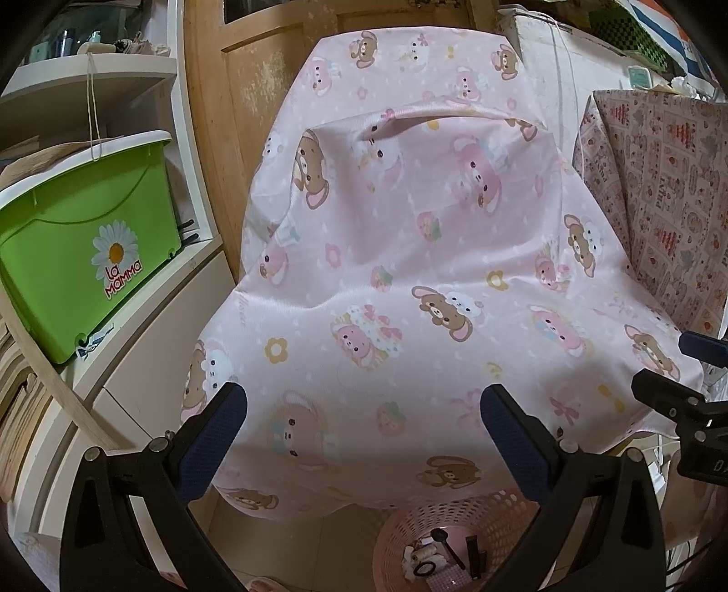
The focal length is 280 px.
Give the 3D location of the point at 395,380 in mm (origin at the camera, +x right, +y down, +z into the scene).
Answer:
(27, 63, 222)

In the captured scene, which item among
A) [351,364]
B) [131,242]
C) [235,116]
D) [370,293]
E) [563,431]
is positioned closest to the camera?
[563,431]

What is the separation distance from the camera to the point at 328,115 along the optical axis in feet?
1.292

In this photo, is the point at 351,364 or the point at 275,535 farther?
the point at 275,535

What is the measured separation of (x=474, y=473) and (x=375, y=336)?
159 millimetres

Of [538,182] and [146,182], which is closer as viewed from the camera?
[538,182]

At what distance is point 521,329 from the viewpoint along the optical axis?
9.79 inches

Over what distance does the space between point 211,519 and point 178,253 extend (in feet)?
2.006

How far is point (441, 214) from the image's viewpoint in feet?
0.924

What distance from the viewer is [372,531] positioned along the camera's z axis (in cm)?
41.5

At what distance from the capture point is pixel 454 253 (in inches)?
12.07

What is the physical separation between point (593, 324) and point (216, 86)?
0.918m

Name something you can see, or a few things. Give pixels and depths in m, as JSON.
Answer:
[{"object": "pink cartoon cloth", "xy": [401, 254], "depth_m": 0.311}]

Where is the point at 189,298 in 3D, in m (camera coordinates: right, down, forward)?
(-0.344, -0.010, 0.482)

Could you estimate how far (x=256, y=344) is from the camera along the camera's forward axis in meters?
0.272

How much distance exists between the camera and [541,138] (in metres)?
0.228

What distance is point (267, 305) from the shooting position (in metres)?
0.306

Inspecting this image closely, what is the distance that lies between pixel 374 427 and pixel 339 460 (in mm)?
35
